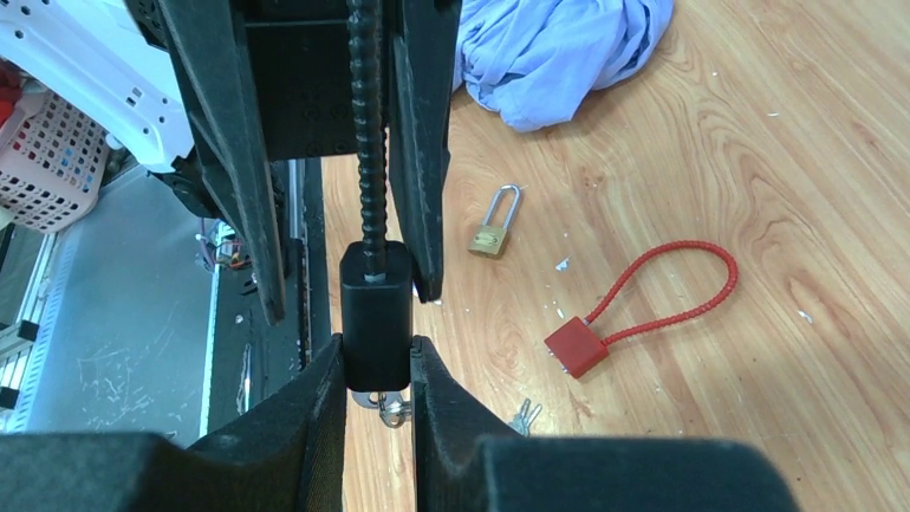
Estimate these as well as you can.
How far in the gripper's pointing direction does the brass padlock lie beyond the fingertips?

about 235 millimeters

Am I, at my fingertips, closer than 200 millimeters to the silver key? (Y/N)

N

Does the brass padlock lie left or right of the jaws?

right

